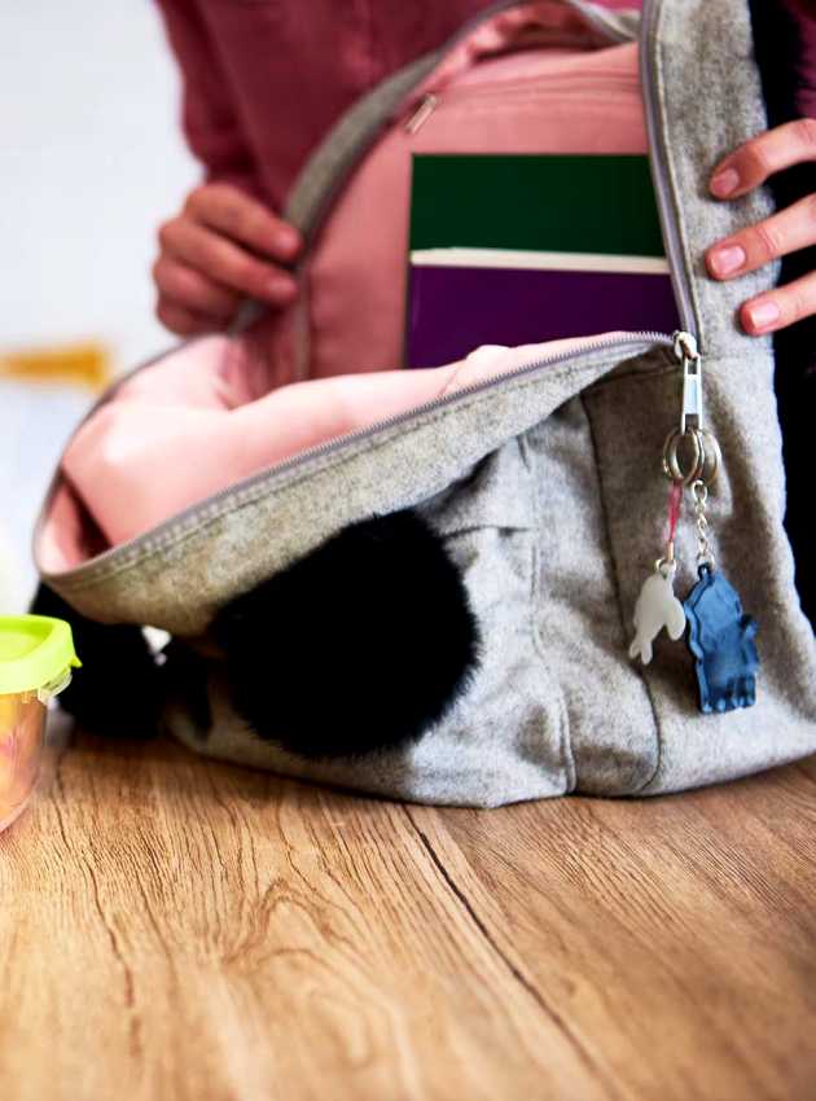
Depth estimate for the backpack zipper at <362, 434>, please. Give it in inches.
31in
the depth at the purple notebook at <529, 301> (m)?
0.85m
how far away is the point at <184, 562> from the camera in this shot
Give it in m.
0.79m
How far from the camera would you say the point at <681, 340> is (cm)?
79cm
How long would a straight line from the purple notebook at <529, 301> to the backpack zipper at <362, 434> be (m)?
0.12m
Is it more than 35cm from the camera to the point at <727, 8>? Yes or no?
yes
